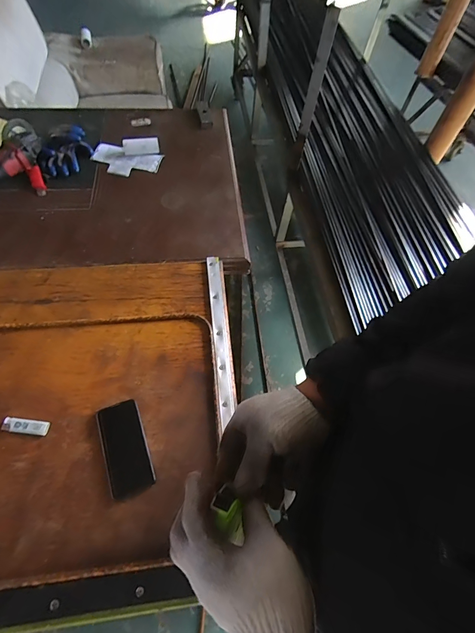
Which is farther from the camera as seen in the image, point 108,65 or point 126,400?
point 108,65

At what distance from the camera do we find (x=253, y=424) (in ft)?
1.227

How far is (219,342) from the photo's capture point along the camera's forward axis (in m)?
0.690

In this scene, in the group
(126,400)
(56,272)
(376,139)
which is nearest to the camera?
(126,400)

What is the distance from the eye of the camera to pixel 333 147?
143.2 centimetres

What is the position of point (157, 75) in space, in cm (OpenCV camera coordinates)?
(-47.4, -143.4, 193.3)

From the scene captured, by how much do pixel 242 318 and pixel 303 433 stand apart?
1250 mm

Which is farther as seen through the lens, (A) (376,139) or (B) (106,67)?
(B) (106,67)

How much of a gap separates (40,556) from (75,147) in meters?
1.027

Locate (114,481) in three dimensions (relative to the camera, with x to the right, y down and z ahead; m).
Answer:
(-0.209, 0.282, 0.555)

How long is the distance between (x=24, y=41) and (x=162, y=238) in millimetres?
1427

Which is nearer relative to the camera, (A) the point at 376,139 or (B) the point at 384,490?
(B) the point at 384,490

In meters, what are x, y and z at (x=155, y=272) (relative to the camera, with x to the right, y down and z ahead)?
(-0.198, -0.106, 0.783)

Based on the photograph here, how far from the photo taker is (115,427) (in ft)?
1.962

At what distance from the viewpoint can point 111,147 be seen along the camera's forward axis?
101.5 centimetres

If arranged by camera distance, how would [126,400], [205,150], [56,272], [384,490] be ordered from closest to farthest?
[384,490] → [126,400] → [56,272] → [205,150]

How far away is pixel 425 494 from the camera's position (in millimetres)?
335

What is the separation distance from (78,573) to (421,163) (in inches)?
65.20

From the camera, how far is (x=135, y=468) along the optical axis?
1.860ft

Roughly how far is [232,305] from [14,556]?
126.0cm

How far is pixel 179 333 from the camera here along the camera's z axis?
70.8 cm

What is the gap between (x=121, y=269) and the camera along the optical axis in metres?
0.783

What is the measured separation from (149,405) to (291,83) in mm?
1848
